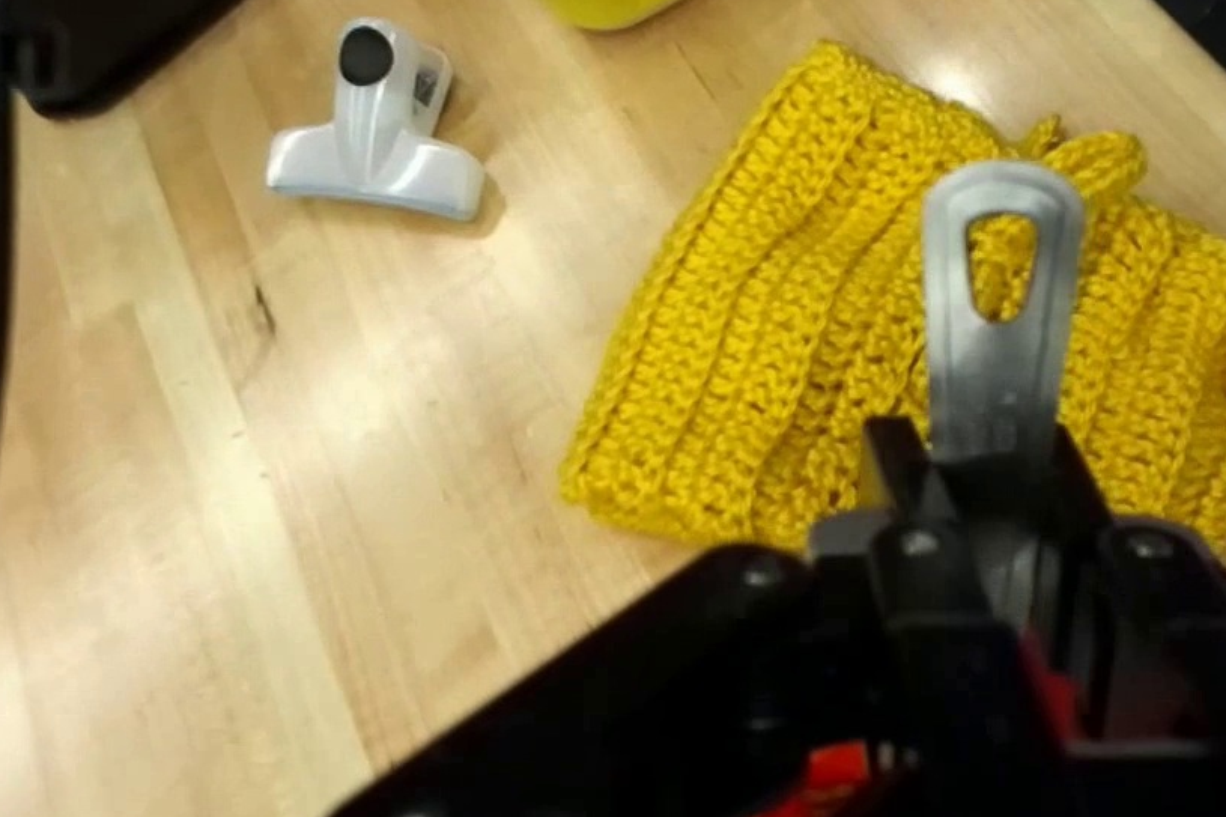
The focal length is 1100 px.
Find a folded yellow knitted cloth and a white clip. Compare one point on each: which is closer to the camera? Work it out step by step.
Folded yellow knitted cloth: pixel (778, 358), depth ≈ 32.4 cm
White clip: pixel (378, 134), depth ≈ 40.8 cm
Comparison: 32.4 < 40.8
Closer to the camera: folded yellow knitted cloth
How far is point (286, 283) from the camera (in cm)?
42.8
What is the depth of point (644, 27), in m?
0.438
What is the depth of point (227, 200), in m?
0.450
